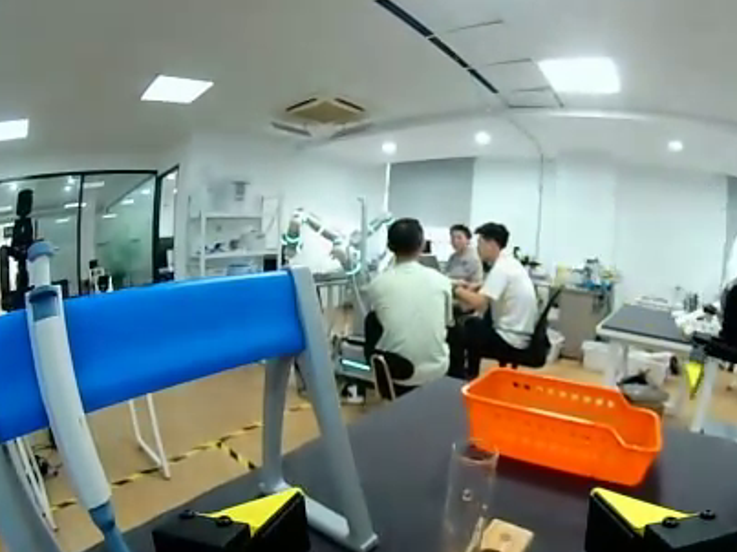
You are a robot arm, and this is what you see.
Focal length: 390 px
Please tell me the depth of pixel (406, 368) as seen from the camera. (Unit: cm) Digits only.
169
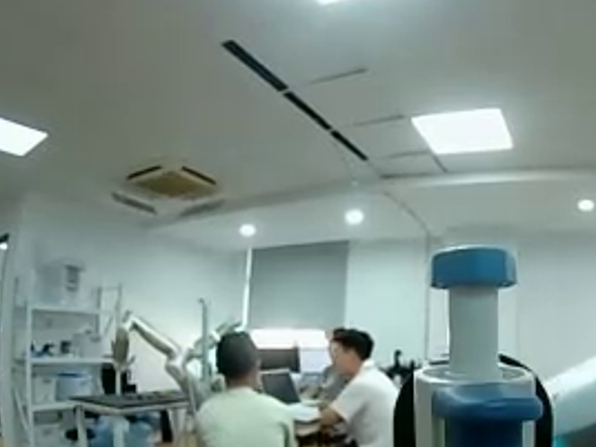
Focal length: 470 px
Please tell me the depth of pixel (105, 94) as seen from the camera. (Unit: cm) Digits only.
287
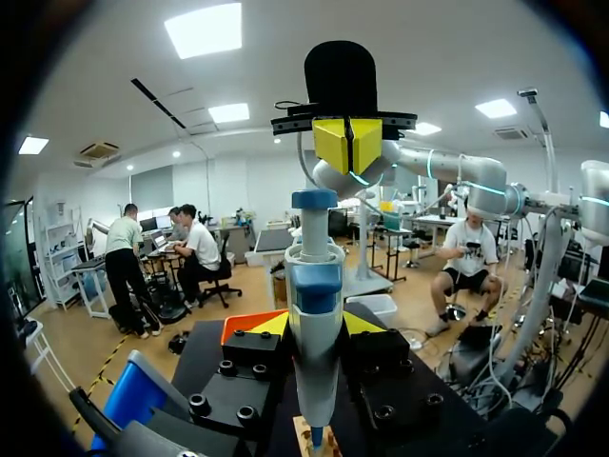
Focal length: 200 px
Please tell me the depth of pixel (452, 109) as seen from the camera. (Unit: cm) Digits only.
223
